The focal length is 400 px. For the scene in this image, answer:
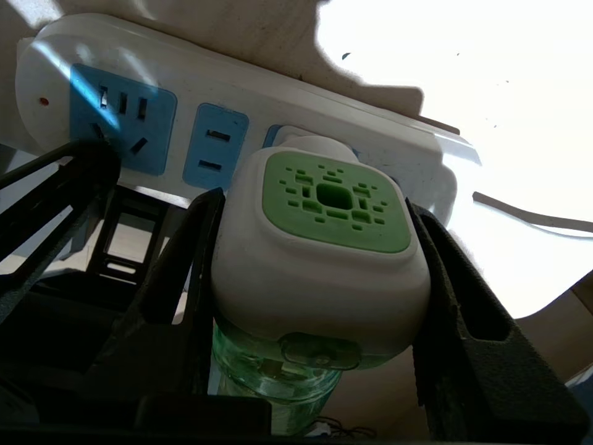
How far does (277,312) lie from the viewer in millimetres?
79

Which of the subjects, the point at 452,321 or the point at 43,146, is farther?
the point at 43,146

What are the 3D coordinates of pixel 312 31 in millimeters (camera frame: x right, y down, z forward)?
(6, -72, 152)

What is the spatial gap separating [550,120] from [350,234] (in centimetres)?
14.4

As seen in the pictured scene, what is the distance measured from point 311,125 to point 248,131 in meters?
0.03

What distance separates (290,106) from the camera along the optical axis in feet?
0.49

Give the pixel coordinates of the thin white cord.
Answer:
(555,220)

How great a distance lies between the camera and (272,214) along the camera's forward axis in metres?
0.08

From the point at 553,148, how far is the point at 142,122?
18.3 centimetres

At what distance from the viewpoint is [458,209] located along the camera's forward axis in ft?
0.63

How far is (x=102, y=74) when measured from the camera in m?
0.15

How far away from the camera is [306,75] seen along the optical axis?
162 mm

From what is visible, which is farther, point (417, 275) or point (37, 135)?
point (37, 135)

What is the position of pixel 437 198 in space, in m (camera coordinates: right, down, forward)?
(0.062, -0.011, 0.180)

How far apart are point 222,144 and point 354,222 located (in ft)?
0.31

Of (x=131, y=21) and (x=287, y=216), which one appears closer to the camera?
(x=287, y=216)

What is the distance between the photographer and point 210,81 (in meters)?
0.15

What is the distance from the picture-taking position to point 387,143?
16.2 centimetres
